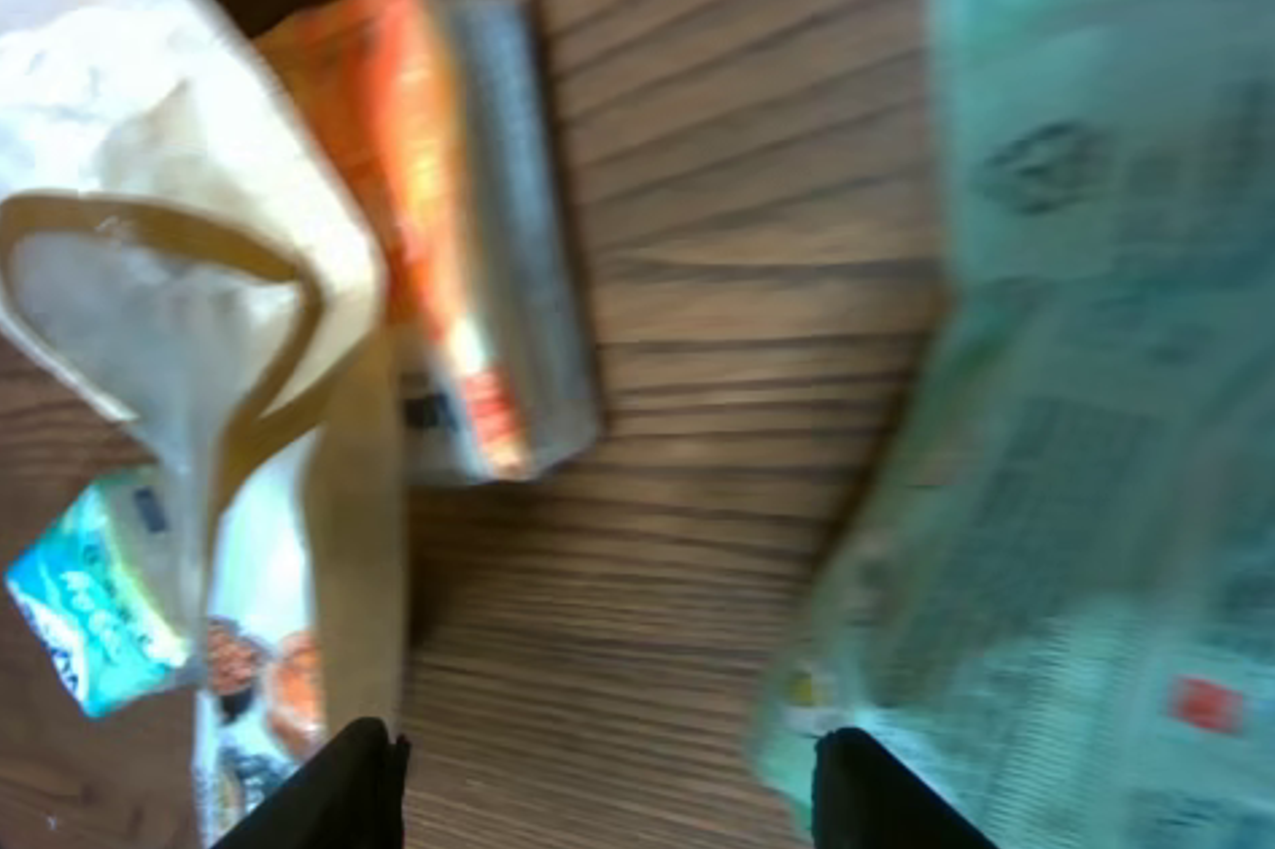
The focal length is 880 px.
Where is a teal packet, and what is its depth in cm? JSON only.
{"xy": [90, 578], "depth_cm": 22.7}
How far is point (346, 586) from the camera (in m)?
0.117
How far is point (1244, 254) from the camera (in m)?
0.088
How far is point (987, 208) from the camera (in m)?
0.101
